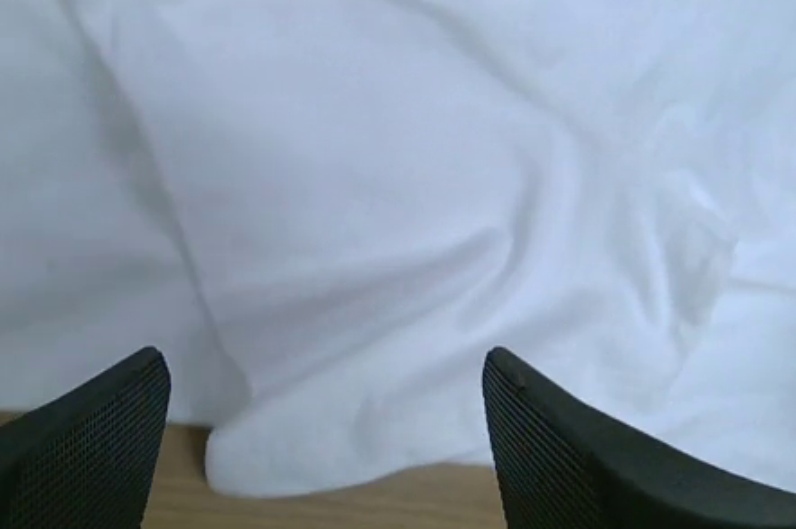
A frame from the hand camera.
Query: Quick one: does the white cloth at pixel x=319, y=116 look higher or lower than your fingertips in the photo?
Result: Higher.
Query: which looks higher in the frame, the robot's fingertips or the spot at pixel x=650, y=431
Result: The robot's fingertips.
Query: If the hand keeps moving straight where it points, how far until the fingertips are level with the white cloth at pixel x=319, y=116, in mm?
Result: 78 mm.
